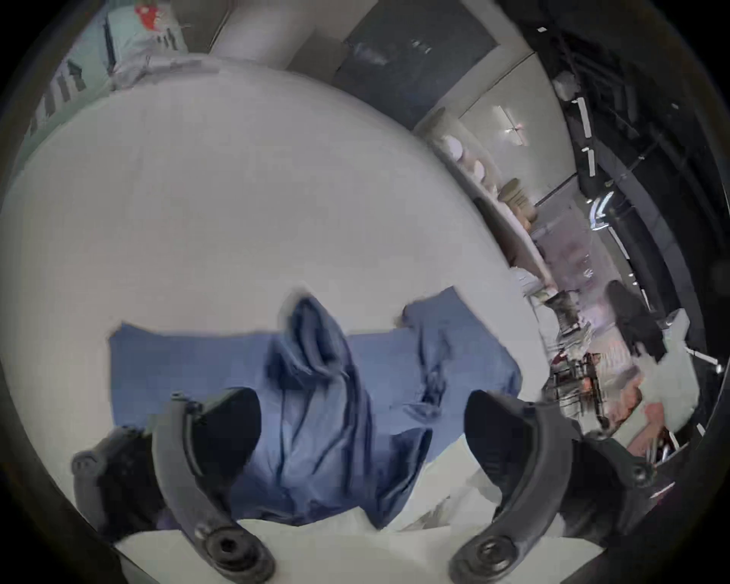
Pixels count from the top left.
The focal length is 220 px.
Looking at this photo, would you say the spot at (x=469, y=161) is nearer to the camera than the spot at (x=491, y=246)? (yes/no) No.
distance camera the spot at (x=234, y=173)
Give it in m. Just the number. 0.18
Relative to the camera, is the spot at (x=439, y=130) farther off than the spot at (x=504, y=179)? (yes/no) No.
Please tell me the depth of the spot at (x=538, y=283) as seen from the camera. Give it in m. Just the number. 2.33
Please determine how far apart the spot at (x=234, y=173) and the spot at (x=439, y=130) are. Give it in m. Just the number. 3.05
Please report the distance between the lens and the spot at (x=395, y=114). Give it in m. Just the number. 2.19
